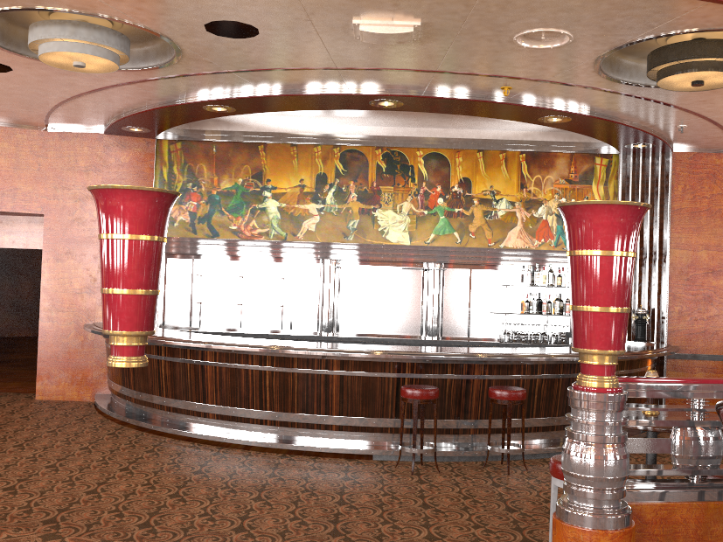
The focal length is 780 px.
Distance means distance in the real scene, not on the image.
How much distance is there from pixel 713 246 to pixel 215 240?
658 cm

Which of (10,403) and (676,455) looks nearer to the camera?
(676,455)

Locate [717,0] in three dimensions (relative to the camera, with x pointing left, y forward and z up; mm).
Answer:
(-2326, 5038, 1769)

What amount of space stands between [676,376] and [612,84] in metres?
4.56

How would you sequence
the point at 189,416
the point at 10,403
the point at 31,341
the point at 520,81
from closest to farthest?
the point at 520,81, the point at 189,416, the point at 10,403, the point at 31,341

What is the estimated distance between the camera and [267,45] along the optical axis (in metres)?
6.39

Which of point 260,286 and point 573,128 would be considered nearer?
point 573,128

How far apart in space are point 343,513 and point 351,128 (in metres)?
6.07

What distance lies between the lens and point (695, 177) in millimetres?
10068

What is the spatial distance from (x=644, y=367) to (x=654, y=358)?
317 millimetres

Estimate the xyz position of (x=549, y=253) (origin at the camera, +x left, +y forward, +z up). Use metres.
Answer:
(-2.52, 10.35, 0.24)

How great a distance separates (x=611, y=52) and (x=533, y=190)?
427cm

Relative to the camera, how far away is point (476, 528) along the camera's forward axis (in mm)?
5371

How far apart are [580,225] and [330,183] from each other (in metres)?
7.54

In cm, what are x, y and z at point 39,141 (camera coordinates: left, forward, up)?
(426, 1030, 172)

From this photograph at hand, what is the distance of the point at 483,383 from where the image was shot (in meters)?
7.62

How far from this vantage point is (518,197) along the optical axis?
10.4 meters

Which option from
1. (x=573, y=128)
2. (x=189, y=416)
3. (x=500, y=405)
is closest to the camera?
(x=500, y=405)

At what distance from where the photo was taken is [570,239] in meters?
3.21

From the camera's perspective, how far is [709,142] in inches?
381

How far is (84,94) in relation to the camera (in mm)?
8371

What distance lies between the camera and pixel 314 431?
764cm

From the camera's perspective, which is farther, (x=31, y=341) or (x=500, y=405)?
(x=31, y=341)
